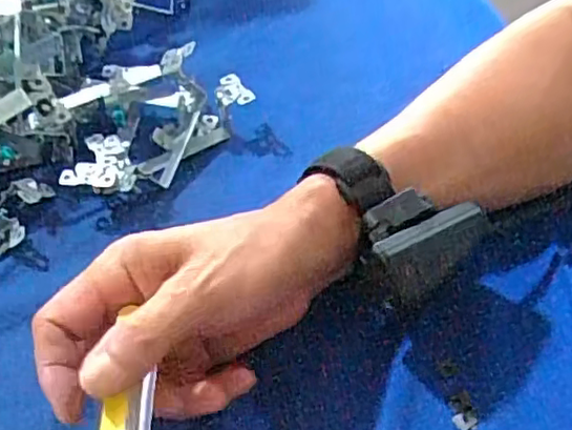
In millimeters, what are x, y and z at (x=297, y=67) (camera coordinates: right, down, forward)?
(9, -129, 605)

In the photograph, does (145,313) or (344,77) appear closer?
(145,313)

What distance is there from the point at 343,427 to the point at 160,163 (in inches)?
8.37

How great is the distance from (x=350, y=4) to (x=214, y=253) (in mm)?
368

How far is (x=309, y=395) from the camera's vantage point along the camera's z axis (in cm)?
32.7

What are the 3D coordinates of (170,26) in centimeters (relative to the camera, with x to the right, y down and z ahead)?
(-9.1, -14.5, 52.8)

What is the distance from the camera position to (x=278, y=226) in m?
0.311

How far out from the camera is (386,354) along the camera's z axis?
1.121ft

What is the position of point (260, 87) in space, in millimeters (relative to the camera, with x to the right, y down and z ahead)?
(-24, -112, 604)

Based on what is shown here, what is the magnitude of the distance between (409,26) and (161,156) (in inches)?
12.08

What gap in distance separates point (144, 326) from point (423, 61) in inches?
19.75

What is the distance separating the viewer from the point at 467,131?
0.363 metres

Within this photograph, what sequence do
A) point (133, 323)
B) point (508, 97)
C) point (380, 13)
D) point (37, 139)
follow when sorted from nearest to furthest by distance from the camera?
1. point (133, 323)
2. point (508, 97)
3. point (37, 139)
4. point (380, 13)

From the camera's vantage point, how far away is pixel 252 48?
0.569 metres

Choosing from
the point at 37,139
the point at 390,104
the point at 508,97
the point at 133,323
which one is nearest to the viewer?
the point at 133,323

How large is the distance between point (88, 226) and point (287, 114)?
28.1 centimetres

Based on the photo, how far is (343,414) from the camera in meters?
0.329

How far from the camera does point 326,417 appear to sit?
32.7 cm

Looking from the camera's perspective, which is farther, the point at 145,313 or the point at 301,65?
the point at 301,65

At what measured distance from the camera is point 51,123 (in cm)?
42.3

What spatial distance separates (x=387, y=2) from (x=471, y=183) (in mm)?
284

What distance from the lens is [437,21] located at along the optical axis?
2.120 ft

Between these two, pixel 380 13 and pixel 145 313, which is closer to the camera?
pixel 145 313
